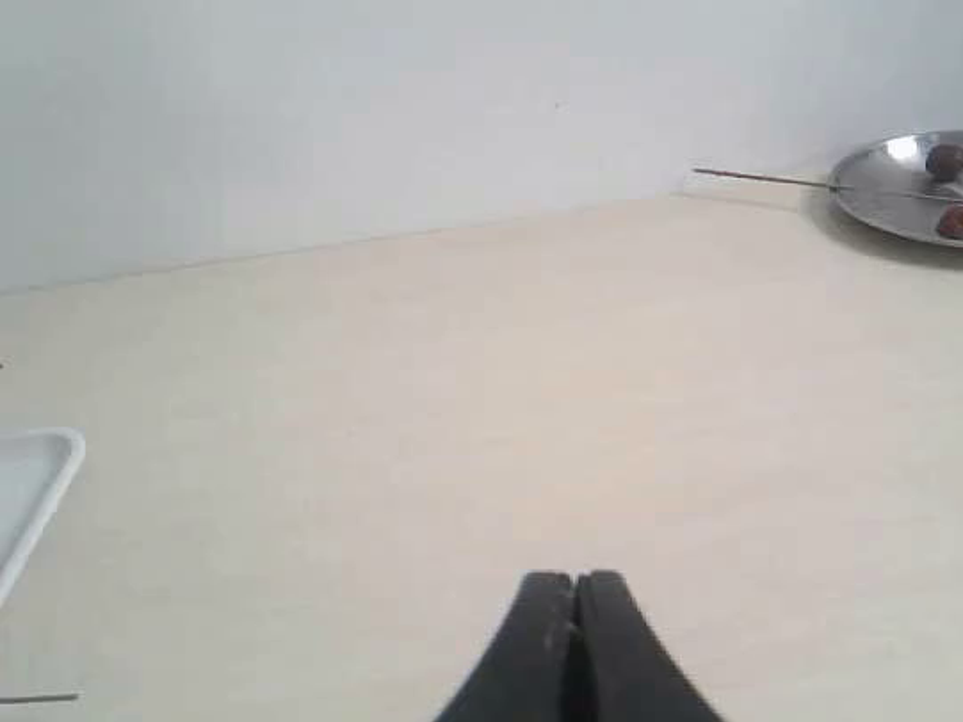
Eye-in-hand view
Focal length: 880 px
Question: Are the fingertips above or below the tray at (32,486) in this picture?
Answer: Below.

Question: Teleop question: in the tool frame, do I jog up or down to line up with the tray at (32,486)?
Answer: Down.

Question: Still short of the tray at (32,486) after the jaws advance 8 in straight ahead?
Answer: Yes.

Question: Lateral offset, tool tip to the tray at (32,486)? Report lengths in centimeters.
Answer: Left 25 cm.

